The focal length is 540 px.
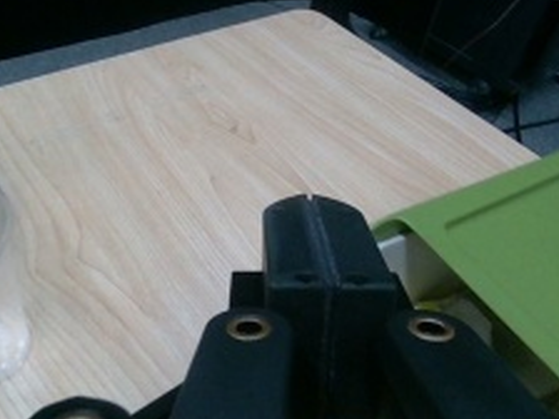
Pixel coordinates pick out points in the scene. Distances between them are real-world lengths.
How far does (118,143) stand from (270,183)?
120 mm

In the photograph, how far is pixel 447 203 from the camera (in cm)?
20.6

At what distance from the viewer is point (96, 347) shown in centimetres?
28.5

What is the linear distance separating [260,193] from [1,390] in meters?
0.20

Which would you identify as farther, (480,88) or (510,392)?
(480,88)

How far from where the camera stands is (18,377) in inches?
10.52

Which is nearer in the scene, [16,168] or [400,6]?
[16,168]

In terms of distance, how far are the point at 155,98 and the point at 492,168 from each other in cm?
28.1

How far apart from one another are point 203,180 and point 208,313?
0.371ft

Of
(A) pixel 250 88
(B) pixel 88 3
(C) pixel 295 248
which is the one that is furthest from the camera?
(B) pixel 88 3

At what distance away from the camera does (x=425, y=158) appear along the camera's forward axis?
0.44m

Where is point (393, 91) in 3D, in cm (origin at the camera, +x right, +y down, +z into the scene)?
(10.4, -10.9, 50.6)

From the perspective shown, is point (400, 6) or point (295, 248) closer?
point (295, 248)

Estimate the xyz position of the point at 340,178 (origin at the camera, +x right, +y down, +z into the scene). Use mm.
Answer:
(45, -23, 411)

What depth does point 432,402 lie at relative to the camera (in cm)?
6.1

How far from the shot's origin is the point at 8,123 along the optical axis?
0.41 meters

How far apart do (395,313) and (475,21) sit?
150.6 centimetres

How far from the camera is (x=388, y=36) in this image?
1662mm

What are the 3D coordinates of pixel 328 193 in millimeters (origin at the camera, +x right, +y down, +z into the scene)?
(35, -12, 397)

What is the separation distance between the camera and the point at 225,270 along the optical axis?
1.098 ft

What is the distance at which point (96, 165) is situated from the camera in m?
0.39

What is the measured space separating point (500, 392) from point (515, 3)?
1.47 metres

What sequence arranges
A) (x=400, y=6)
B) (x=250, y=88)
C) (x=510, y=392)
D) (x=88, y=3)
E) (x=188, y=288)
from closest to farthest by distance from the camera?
(x=510, y=392) < (x=188, y=288) < (x=250, y=88) < (x=88, y=3) < (x=400, y=6)
